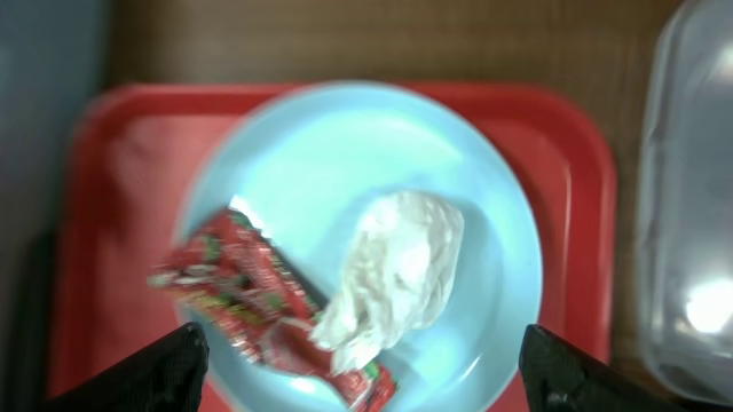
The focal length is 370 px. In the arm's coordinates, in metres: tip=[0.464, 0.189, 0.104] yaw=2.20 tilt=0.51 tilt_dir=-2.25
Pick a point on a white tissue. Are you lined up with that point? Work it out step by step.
White tissue: pixel (397, 272)
Spot straight below the gripper: (389, 287)
Gap right in the image ≈ 0.004 m
Gap up in the image ≈ 0.007 m
Image right, in the arm's axes = (cos(yaw), sin(yaw)) = (cos(2.20), sin(2.20)) = (-0.589, 0.808)
Image up, in the arm's axes = (-sin(yaw), cos(yaw)) = (-0.808, -0.589)
Move = gap right × image right + gap up × image up = 0.004 × (-0.589, 0.808) + 0.007 × (-0.808, -0.589) = (-0.008, -0.001) m
New position = tip + move = (0.464, 0.189) + (-0.008, -0.001) = (0.456, 0.188) m
Length of the move = √((-0.008)² + (-0.001)²) = 0.008 m
Lined up (within 0.02 m)? 0.008 < 0.02, so yes
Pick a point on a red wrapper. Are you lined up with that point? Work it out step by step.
Red wrapper: pixel (222, 275)
Spot straight below the gripper: (389, 287)
Gap right in the image ≈ -0.089 m
Gap up in the image ≈ 0.003 m
Image right, in the arm's axes = (cos(yaw), sin(yaw)) = (cos(2.20), sin(2.20)) = (-0.589, 0.808)
Image up, in the arm's axes = (-sin(yaw), cos(yaw)) = (-0.808, -0.589)
Move = gap right × image right + gap up × image up = -0.089 × (-0.589, 0.808) + 0.003 × (-0.808, -0.589) = (0.050, -0.074) m
New position = tip + move = (0.464, 0.189) + (0.050, -0.074) = (0.514, 0.115) m
Length of the move = √(0.050² + (-0.074)²) = 0.089 m
Lined up (within 0.02 m)? 0.089 ≥ 0.02, so no
